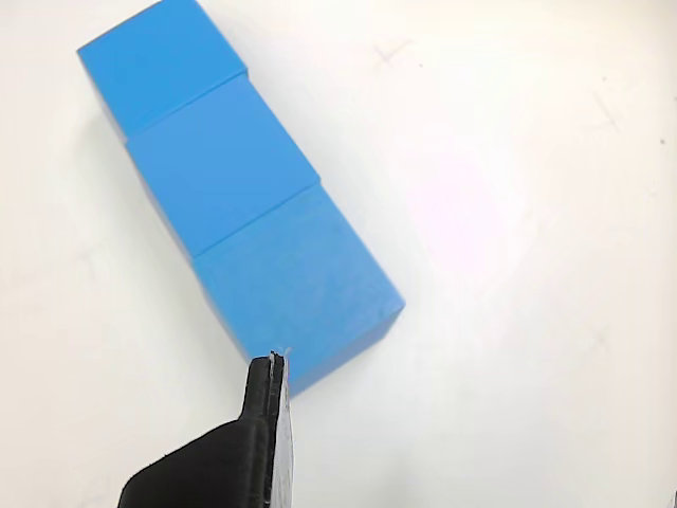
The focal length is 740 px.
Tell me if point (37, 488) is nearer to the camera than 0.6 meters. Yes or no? Yes.
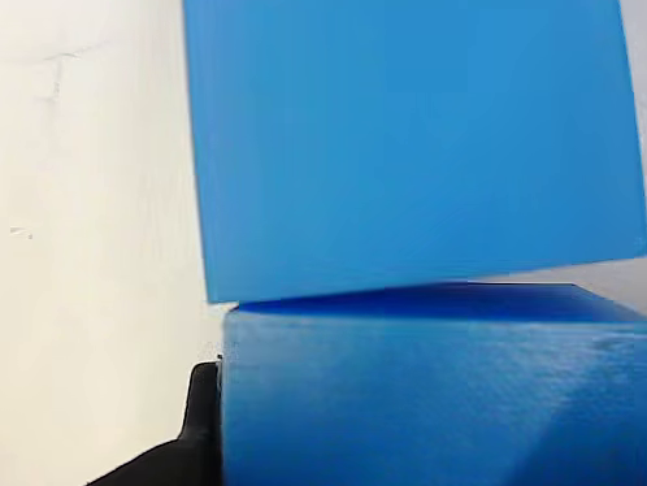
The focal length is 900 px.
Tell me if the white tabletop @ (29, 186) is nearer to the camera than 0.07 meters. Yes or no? No.
